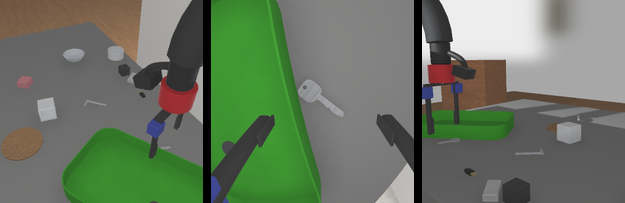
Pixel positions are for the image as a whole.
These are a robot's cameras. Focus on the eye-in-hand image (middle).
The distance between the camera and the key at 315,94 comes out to 0.163 m.
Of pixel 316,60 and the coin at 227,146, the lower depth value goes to pixel 316,60.
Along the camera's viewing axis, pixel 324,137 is 0.182 m out.
